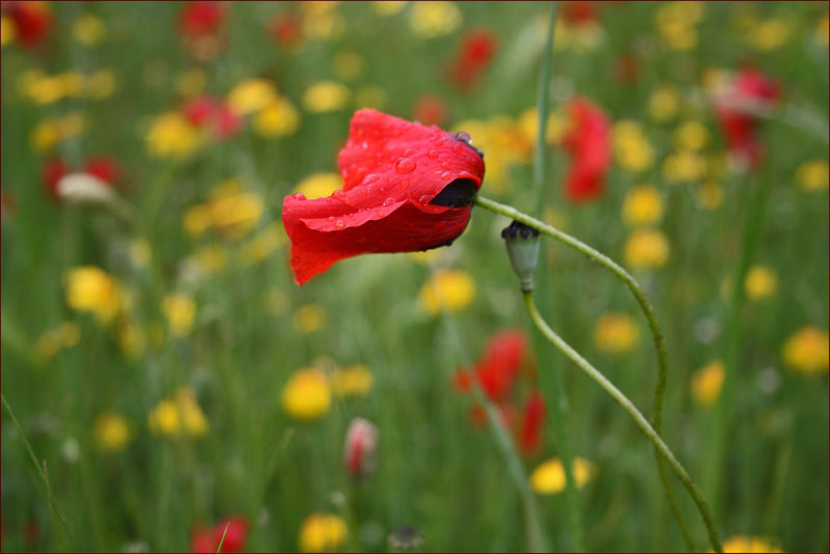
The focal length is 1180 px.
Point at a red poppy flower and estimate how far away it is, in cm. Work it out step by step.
Position in the image: (386, 194)
Opposite edges: (293, 246), (473, 148)
Apparent size = √((473 − 293)² + (246 − 148)²) = 205 px
Physical size ≈ 5.0 cm
Depth = focal length × physical size / apparent size = 1180 × 5.0 / 205 = 28.8 cm
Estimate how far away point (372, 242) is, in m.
0.29
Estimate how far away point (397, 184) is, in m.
0.28
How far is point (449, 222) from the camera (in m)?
0.29
